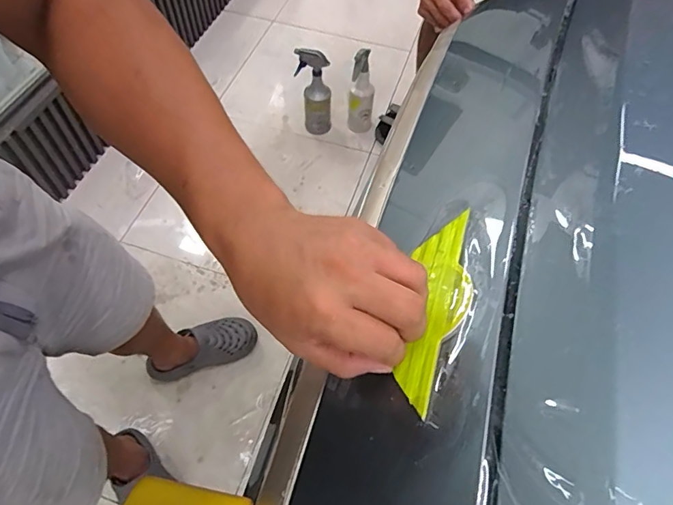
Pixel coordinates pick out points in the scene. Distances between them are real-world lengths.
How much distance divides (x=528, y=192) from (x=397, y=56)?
72.80 inches

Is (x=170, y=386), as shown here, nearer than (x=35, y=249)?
No

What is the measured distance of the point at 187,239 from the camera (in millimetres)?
1417

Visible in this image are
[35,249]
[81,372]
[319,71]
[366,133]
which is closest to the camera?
[35,249]

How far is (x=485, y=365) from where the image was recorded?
275mm

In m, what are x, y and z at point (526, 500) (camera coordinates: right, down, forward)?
(0.091, 0.118, 0.226)

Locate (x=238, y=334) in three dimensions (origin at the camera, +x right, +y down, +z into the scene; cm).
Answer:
(-24.3, 20.5, 118.4)

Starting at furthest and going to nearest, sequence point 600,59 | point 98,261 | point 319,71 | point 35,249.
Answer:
point 319,71
point 98,261
point 35,249
point 600,59

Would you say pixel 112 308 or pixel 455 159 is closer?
pixel 112 308

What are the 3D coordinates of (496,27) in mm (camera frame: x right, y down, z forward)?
(433, -610, 1291)

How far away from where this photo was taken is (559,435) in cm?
23.4

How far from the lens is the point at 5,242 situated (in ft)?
1.692

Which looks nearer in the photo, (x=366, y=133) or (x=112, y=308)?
(x=112, y=308)

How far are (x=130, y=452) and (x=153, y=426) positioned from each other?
0.137 metres

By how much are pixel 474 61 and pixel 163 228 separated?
1.046 metres

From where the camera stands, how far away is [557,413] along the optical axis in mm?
241

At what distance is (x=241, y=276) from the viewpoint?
277mm

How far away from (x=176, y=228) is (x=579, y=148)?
1273 millimetres

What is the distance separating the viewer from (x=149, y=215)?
1.452 metres

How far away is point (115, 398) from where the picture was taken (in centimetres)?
114.8

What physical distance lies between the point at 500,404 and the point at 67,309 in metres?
0.544

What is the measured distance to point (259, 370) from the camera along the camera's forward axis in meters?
1.187

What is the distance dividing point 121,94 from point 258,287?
16.3 cm
